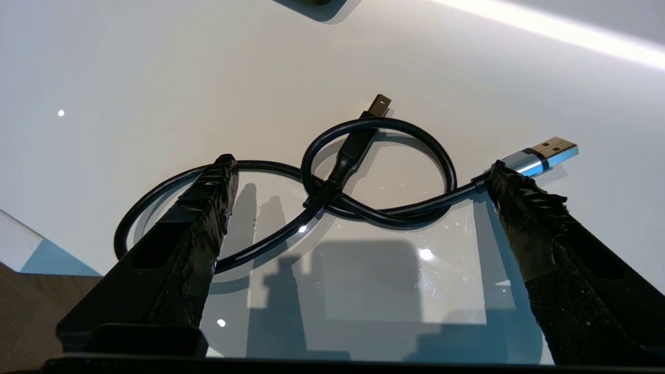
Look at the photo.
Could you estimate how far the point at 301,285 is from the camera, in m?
The camera is 0.139 m from the point at 301,285.
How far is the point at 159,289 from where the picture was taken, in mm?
Maybe 68 mm.
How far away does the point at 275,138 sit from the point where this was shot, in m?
Approximately 0.158 m.
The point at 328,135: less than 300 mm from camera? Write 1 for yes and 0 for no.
1
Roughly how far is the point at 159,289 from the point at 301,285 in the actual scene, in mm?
Close to 77 mm.
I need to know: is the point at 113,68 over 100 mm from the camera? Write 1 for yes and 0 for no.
1
